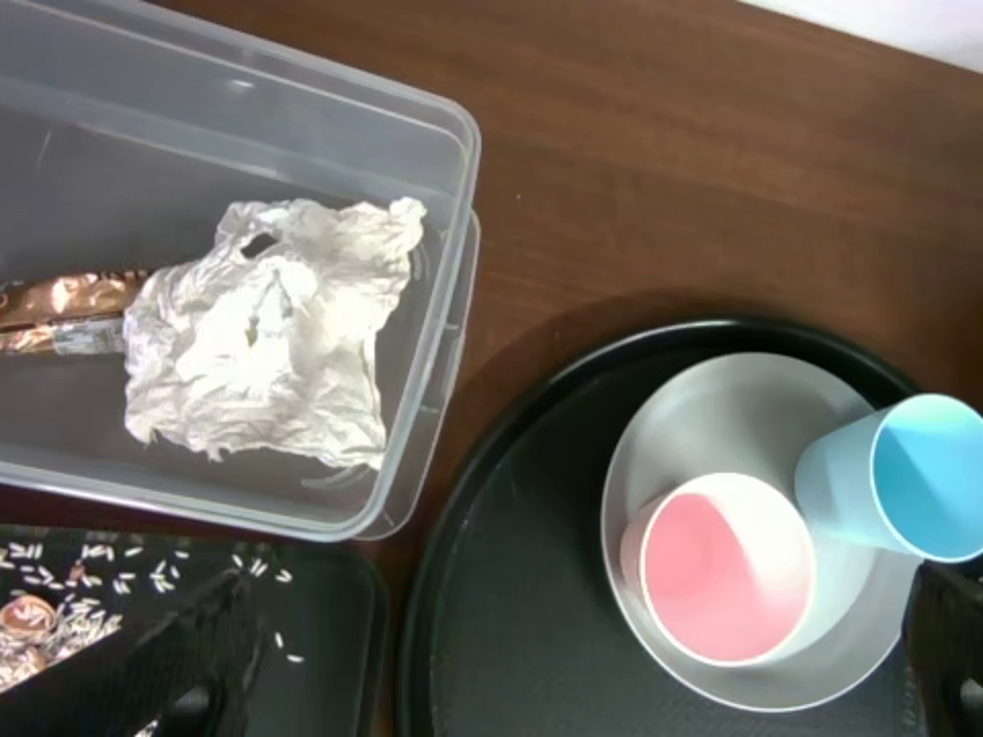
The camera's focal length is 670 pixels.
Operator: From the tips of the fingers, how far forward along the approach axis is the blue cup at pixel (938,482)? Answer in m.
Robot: 0.214m.
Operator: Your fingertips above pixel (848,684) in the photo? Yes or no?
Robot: Yes.
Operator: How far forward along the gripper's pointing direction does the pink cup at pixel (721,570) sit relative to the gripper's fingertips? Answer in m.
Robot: 0.151m.
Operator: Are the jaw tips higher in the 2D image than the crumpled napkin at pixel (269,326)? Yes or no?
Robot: No.
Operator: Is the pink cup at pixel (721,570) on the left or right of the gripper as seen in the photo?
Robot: Right.
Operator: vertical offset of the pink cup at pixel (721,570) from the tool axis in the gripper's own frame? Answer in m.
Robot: Down 0.134m.
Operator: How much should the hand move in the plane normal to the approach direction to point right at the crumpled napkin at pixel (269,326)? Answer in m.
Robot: Left 0.142m, down 0.039m.
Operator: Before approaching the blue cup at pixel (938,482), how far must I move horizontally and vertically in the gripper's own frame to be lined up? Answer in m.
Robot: Right 0.182m, down 0.132m.
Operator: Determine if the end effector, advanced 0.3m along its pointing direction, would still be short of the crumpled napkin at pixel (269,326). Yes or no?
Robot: No.
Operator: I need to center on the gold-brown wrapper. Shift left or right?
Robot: Left.
